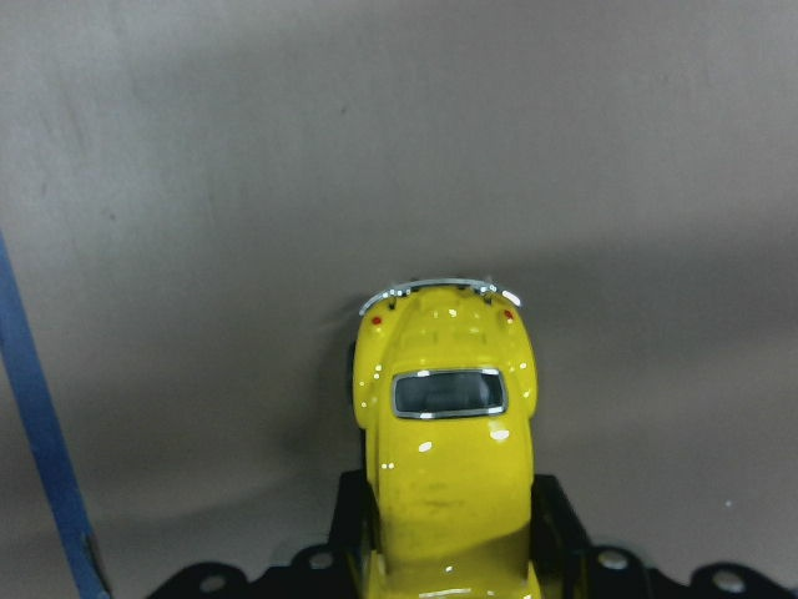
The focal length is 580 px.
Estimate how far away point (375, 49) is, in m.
0.149
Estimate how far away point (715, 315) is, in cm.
16.2
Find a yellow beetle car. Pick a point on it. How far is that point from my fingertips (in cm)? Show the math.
Where the fingertips would meet: pixel (447, 509), depth ~ 16.0 cm
Yellow beetle car: pixel (444, 381), depth ~ 13.6 cm
Ahead = object depth - fingertip depth = 13.6 - 16.0 = -2.4 cm
Right of the fingertips ~ -0.3 cm
Down from the fingertips ~ -3.9 cm
Distance = sqrt(ahead**2 + right**2 + down**2) = sqrt((-2.4)**2 + (-0.3)**2 + (-3.9)**2) = 4.6 cm
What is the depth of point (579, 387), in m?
0.165
